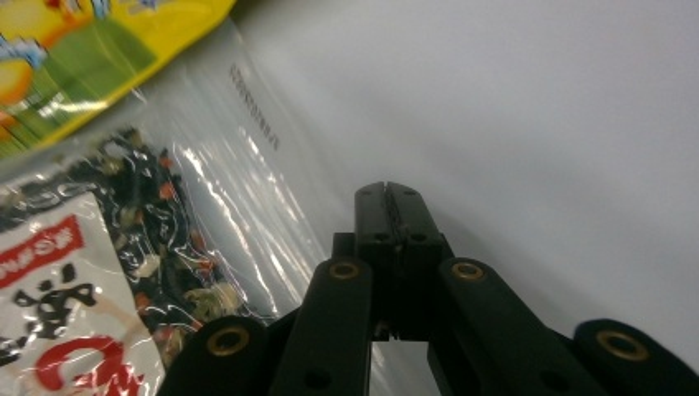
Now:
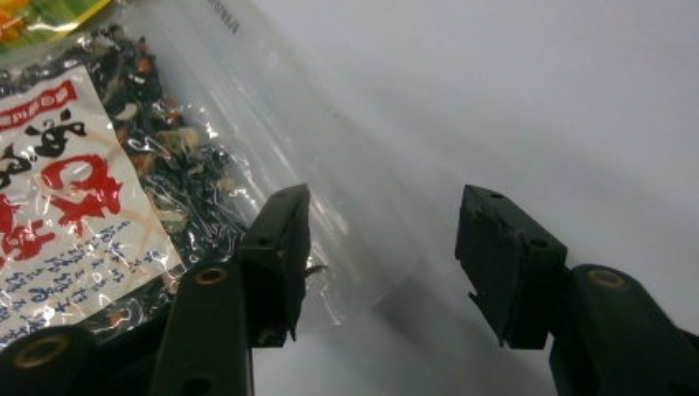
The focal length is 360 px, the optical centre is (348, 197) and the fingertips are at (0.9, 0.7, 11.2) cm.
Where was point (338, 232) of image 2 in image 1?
out of view
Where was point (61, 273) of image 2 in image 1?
out of view
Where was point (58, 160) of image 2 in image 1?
[58, 345]
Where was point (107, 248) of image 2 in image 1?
out of view
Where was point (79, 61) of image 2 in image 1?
[86, 187]
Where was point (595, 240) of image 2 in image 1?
out of view
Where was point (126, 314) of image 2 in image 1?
out of view
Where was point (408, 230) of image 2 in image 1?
out of view
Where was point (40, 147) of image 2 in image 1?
[34, 323]
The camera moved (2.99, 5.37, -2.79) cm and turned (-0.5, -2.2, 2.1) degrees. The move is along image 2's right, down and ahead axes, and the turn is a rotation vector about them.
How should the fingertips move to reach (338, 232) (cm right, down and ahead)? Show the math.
Match in image 1: out of view, so can't triangulate
Estimated depth ~ 12.9 cm
Right of the camera = (x - centre x) * depth / focal length = (338 - 348) * 12.9 / 360 = -0.4 cm
Down from the camera = (y - centre y) * depth / focal length = (232 - 197) * 12.9 / 360 = 1.3 cm
From the fingertips = (right, down, depth) - fingertips = (-0.4, 1.3, 12.9) - (0.9, 0.7, 11.2) = (-1.3, 0.6, 1.7) cm
Between the fingers? maybe
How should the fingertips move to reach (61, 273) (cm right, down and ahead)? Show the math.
Match in image 1: out of view, so can't triangulate
Estimated depth ~ 12.5 cm
Right of the camera = (x - centre x) * depth / focal length = (61 - 348) * 12.5 / 360 = -10.0 cm
Down from the camera = (y - centre y) * depth / focal length = (273 - 197) * 12.5 / 360 = 2.6 cm
From the fingertips = (right, down, depth) - fingertips = (-10.0, 2.6, 12.5) - (0.9, 0.7, 11.2) = (-10.9, 1.9, 1.3) cm
Between the fingers? no
